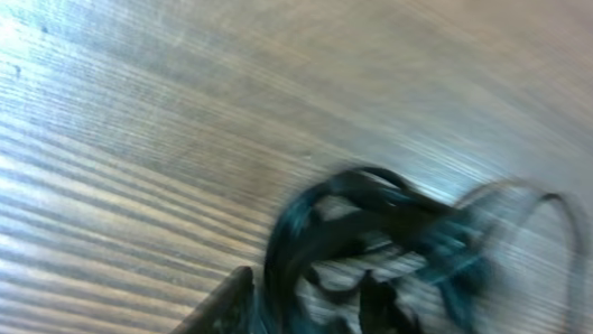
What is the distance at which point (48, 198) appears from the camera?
5.94 inches

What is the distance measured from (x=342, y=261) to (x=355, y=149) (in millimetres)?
58

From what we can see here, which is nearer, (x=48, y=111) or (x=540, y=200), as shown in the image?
(x=48, y=111)

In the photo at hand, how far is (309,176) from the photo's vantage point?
18.0cm

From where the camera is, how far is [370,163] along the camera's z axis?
0.19 meters

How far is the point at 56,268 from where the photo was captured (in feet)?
0.51

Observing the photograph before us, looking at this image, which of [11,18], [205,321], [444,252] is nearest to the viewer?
[205,321]

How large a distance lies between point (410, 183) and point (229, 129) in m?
0.10

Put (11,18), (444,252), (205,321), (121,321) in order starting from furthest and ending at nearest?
1. (444,252)
2. (121,321)
3. (11,18)
4. (205,321)

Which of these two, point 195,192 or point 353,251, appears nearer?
point 195,192

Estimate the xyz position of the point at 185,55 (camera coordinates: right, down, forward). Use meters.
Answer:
(-0.047, -0.048, 0.156)

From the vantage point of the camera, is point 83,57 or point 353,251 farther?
point 353,251

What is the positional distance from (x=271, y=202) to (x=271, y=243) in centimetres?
2.1

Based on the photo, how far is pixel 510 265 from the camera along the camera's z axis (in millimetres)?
226

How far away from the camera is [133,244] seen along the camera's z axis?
16.3 cm

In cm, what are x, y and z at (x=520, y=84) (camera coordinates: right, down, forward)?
(13.2, -4.8, 20.6)

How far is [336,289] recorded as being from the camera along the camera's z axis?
0.19m

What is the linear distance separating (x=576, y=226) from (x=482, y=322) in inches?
3.66

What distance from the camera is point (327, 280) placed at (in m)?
0.19

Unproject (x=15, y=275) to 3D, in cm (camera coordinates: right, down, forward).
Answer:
(-11.4, 4.4, 15.2)

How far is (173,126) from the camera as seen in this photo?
159mm

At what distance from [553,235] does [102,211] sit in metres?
0.26

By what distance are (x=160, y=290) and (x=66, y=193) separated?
0.192ft
